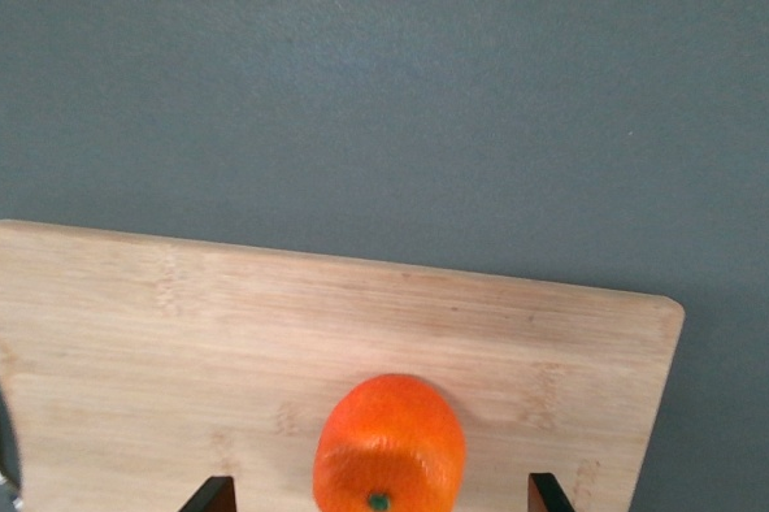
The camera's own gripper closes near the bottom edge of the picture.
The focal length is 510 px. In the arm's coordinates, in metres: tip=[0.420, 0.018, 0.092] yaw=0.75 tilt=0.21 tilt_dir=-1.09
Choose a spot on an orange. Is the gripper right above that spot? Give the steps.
Orange: pixel (390, 458)
Spot straight below the gripper: (394, 449)
Offset right in the picture ≈ -0.002 m
Offset up in the picture ≈ -0.004 m
Picture right, in the arm's axes = (cos(yaw), sin(yaw)) = (cos(0.75), sin(0.75)) = (0.732, 0.682)
Picture up, in the arm's axes = (-sin(yaw), cos(yaw)) = (-0.682, 0.732)
Move = offset right × picture right + offset up × picture up = -0.002 × (0.732, 0.682) + (-0.004) × (-0.682, 0.732) = (0.001, -0.004) m
Target = tip + move = (0.420, 0.018) + (0.001, -0.004) = (0.421, 0.014) m
Distance to move = √(0.001² + (-0.004)²) = 0.004 m
Lined up (within 0.02 m)? 0.004 < 0.02, so yes
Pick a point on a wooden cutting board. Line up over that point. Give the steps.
Wooden cutting board: pixel (165, 363)
Spot straight below the gripper: (394, 449)
Offset right in the picture ≈ -0.120 m
Offset up in the picture ≈ 0.015 m
Picture right, in the arm's axes = (cos(yaw), sin(yaw)) = (cos(0.75), sin(0.75)) = (0.732, 0.682)
Picture up, in the arm's axes = (-sin(yaw), cos(yaw)) = (-0.682, 0.732)
Move = offset right × picture right + offset up × picture up = -0.120 × (0.732, 0.682) + 0.015 × (-0.682, 0.732) = (-0.098, -0.071) m
Target = tip + move = (0.420, 0.018) + (-0.098, -0.071) = (0.322, -0.053) m
Distance to move = √((-0.098)² + (-0.071)²) = 0.121 m
Lined up before the move (within 0.02 m)? 0.121 ≥ 0.02, so no
